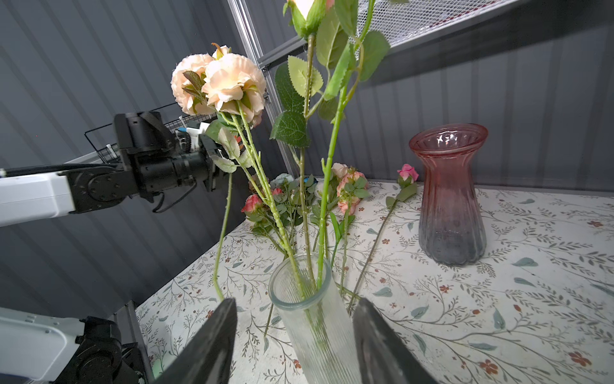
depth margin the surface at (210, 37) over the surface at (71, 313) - 18 cm
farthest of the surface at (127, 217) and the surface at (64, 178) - the surface at (127, 217)
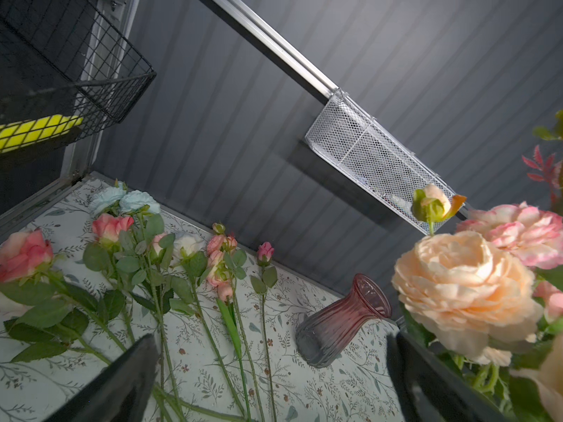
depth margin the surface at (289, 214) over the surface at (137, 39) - 23 cm
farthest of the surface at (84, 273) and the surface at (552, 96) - the surface at (552, 96)
